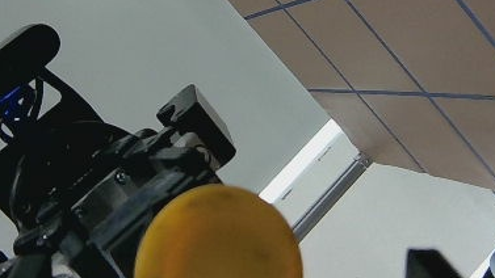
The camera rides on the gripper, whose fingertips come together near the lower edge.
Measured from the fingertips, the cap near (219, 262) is 2.9 centimeters away.
